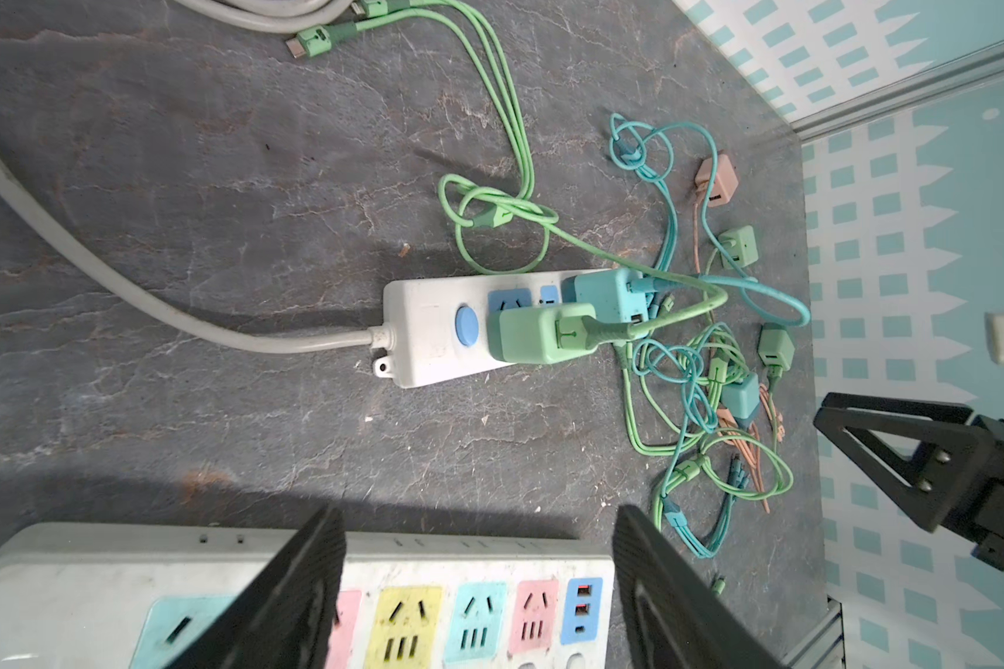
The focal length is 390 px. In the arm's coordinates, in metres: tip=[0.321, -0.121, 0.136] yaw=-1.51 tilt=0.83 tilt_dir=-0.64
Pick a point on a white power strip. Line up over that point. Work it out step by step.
White power strip: at (435, 311)
Going straight down, the gripper lands at: (326, 444)
Error right in the image ~ 0.043 m
Error up in the image ~ 0.062 m
Image right, in the arm's axes = (cos(yaw), sin(yaw)) = (cos(-1.51), sin(-1.51)) = (0.061, -0.998)
Image up, in the arm's axes = (-sin(yaw), cos(yaw)) = (0.998, 0.061)
Move = error right * image right + error up * image up = 0.043 * (0.061, -0.998) + 0.062 * (0.998, 0.061) = (0.064, -0.039) m
New position = tip + move = (0.321, -0.121) + (0.064, -0.039) = (0.385, -0.160) m
Distance to move = sqrt(0.064**2 + (-0.039)**2) = 0.075 m
Already lined up (within 0.02 m)? 0.075 >= 0.02, so no
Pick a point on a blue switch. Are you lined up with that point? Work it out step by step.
Blue switch: at (466, 326)
Going straight down, the gripper lands at: (326, 444)
Error right in the image ~ 0.061 m
Error up in the image ~ 0.055 m
Image right, in the arm's axes = (cos(yaw), sin(yaw)) = (cos(-1.51), sin(-1.51)) = (0.061, -0.998)
Image up, in the arm's axes = (-sin(yaw), cos(yaw)) = (0.998, 0.061)
Move = error right * image right + error up * image up = 0.061 * (0.061, -0.998) + 0.055 * (0.998, 0.061) = (0.059, -0.058) m
New position = tip + move = (0.321, -0.121) + (0.059, -0.058) = (0.380, -0.179) m
Distance to move = sqrt(0.059**2 + (-0.058)**2) = 0.083 m
Lined up (within 0.02 m)? 0.083 >= 0.02, so no
